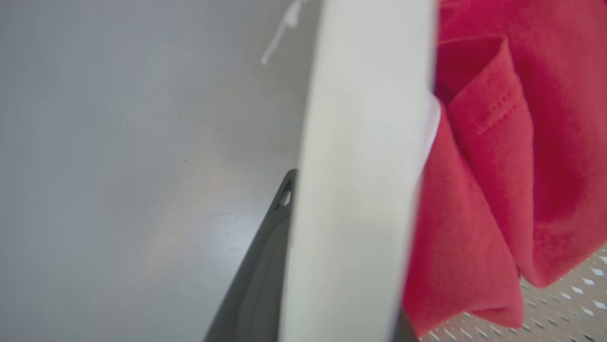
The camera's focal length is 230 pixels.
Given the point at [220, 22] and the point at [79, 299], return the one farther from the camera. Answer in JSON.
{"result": "point at [79, 299]"}

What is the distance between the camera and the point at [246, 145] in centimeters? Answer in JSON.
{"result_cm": 17.1}

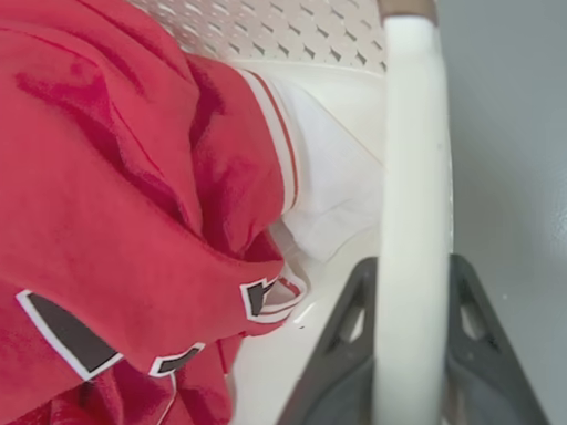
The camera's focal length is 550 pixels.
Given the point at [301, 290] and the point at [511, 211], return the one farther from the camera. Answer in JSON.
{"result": "point at [511, 211]"}

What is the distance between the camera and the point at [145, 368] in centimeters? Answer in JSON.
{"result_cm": 18.9}

